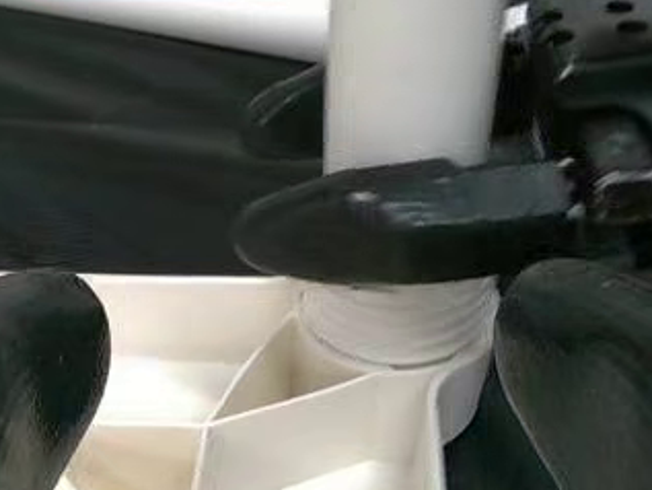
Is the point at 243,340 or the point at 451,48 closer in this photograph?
the point at 451,48

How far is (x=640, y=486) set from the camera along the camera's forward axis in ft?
0.248

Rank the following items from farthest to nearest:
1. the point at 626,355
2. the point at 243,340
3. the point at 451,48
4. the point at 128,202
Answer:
the point at 128,202 > the point at 243,340 > the point at 451,48 > the point at 626,355

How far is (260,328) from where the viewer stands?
0.789 feet

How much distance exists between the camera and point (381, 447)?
21.8cm

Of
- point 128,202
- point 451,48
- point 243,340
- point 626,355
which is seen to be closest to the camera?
point 626,355

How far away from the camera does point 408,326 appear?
0.203 m

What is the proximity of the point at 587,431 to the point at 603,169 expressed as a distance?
0.310 feet

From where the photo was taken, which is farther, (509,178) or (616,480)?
(509,178)

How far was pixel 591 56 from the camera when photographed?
0.172 m

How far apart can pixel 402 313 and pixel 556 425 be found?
0.356ft

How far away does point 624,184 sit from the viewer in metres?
0.165

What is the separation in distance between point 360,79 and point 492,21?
1.08 inches

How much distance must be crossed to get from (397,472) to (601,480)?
141 millimetres

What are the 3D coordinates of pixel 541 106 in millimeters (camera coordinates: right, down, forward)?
(45, -29, 181)

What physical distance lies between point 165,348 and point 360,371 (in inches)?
2.54

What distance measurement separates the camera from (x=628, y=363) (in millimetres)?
78

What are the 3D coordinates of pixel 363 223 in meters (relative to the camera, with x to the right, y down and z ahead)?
(0.007, -0.004, 0.165)

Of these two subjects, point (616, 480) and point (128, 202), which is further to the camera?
point (128, 202)

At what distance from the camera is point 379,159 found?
17.9cm

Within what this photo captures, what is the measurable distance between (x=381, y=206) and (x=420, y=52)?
31mm

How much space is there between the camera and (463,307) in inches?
8.02

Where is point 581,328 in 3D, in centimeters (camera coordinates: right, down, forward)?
(2.5, 0.8, 8.6)
